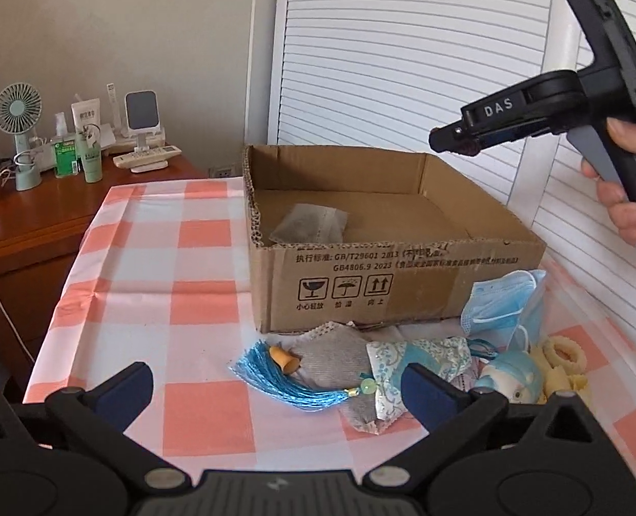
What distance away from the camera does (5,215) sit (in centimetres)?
48.3

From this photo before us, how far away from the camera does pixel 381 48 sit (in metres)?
0.69

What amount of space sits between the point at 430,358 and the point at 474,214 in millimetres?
235

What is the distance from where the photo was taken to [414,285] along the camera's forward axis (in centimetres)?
28.1

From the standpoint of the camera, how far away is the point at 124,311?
0.901 feet

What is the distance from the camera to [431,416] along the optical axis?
111 mm

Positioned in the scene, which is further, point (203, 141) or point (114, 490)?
point (203, 141)

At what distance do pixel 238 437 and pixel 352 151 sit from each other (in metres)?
0.37

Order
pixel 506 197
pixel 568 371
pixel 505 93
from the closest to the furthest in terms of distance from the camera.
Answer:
pixel 505 93
pixel 568 371
pixel 506 197

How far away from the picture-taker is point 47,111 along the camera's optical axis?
683mm

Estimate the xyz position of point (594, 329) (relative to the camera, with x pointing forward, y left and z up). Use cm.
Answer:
(32.2, -29.6, -6.9)

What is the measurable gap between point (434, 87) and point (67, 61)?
792mm

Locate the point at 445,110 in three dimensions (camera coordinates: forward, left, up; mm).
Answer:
(625, -233, 265)

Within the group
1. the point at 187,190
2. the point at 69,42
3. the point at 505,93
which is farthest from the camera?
the point at 69,42

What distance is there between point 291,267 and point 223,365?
0.08 m

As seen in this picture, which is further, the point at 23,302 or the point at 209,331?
the point at 23,302

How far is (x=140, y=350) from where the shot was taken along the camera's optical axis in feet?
0.81

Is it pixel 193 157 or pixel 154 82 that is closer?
pixel 154 82

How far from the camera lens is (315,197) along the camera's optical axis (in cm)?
47.0

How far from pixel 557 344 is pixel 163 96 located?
0.97m

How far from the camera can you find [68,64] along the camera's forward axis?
662mm

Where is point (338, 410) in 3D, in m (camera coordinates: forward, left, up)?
(0.232, -0.015, -0.097)

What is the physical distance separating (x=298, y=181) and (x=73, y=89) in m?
0.66
